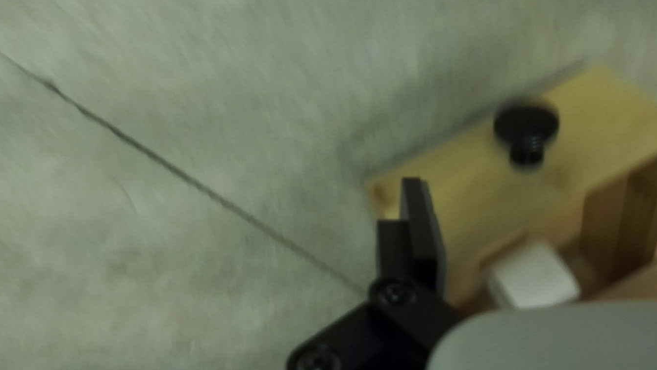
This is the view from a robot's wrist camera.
how far away is the black knob at pixel (527, 124) from the camera in this shot
[A] 24.3cm [B] 16.3cm [C] 36.3cm
[A]
Give me the depth of the pulled-out drawer at pixel (465, 176).
[A] 55.1cm [B] 236.9cm [C] 114.2cm [D] 26.5cm
[D]
what is distance of the spot at pixel (524, 223) to the camera
[A] 23.8cm [B] 14.0cm
[A]
In this picture, how far from the camera is the spot at pixel (279, 24)?
[A] 37.5cm [B] 109.2cm [C] 64.0cm [D] 22.0cm
[D]
the depth at the spot at pixel (591, 77)?
[A] 16.2cm [B] 50.8cm [C] 28.6cm [D] 90.0cm
[C]
How far does the camera sit from the spot at pixel (46, 224)?
[A] 23.9cm [B] 15.4cm [C] 6.4cm [D] 10.0cm
[A]
